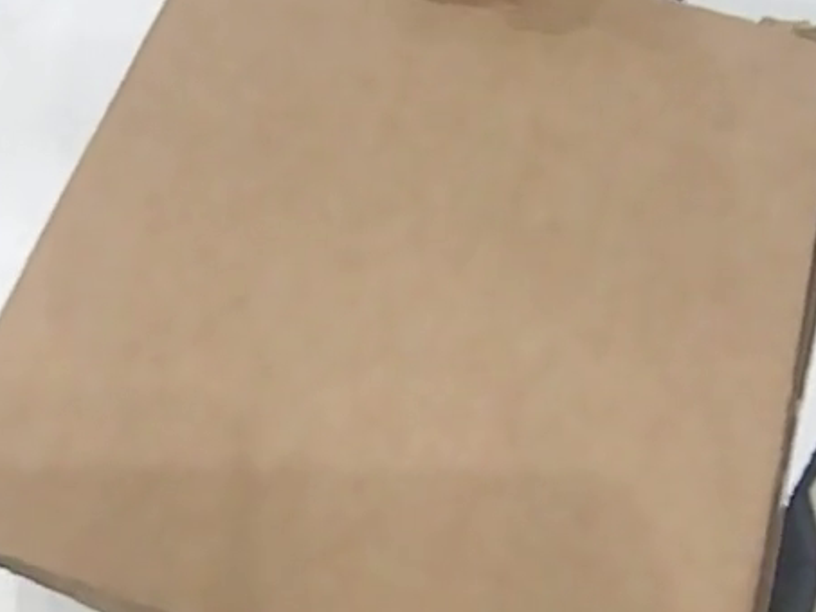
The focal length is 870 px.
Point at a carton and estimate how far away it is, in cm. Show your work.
Location: (422, 310)
Opposite edges: (47, 225), (793, 425)
Size in pixels = √((793 − 47)² + (425 − 225)²) = 772 px
Real size ≈ 9.1 cm
Distance = focal length × real size / size in pixels = 870 × 9.1 / 772 = 10.3 cm
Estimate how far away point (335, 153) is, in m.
0.108
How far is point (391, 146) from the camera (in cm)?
10.9
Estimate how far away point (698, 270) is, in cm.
10.5
